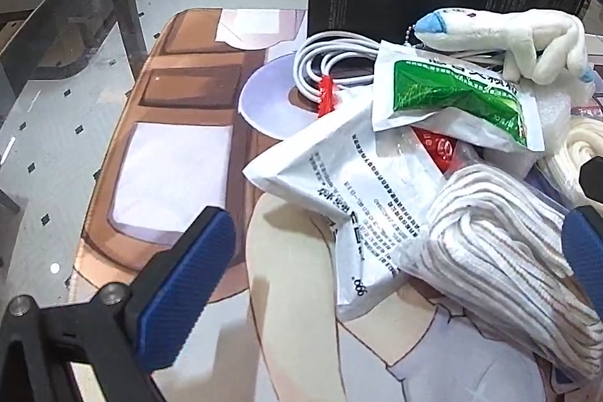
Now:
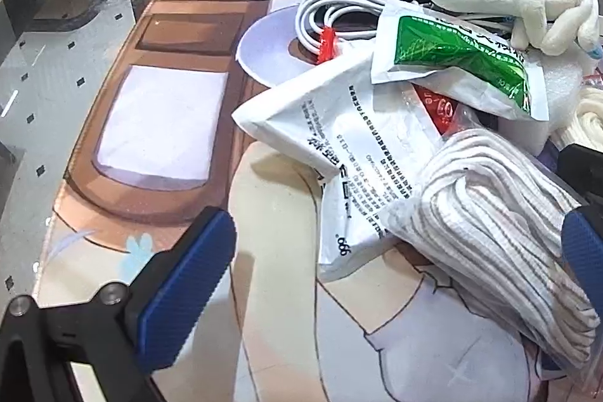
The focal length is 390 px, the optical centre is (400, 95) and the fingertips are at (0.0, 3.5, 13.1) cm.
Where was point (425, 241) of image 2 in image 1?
[435, 275]
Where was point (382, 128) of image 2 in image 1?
[386, 172]
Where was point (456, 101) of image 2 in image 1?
[455, 139]
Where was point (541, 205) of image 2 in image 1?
[542, 231]
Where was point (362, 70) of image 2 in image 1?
[363, 119]
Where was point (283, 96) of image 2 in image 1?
[291, 151]
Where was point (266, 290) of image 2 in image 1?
[290, 332]
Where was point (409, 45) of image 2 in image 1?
[406, 91]
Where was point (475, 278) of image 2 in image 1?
[485, 305]
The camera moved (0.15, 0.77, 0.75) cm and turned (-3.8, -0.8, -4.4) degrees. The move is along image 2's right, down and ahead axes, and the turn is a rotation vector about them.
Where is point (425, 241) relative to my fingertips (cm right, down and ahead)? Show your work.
Match in image 1: (435, 275)
Lens distortion: too large to triangulate
Estimated depth ~ 12.0 cm
Right of the camera ~ 0.8 cm
Down from the camera ~ 4.7 cm
From the fingertips = (right, down, depth) - fingertips = (0.8, 4.7, 12.0) - (0.0, 3.5, 13.1) = (0.8, 1.2, -1.1) cm
If I closed now, would that point be between the fingertips? yes
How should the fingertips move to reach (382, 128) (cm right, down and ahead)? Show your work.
Match in image 1: (386, 172)
Lens distortion: too large to triangulate
Estimated depth ~ 15.0 cm
Right of the camera = (x - centre x) * depth / focal length = (382 - 400) * 15.0 / 390 = -0.7 cm
Down from the camera = (y - centre y) * depth / focal length = (128 - 95) * 15.0 / 390 = 1.3 cm
From the fingertips = (right, down, depth) - fingertips = (-0.7, 1.3, 15.0) - (0.0, 3.5, 13.1) = (-0.7, -2.2, 1.9) cm
If I closed now, would that point be between the fingertips? no
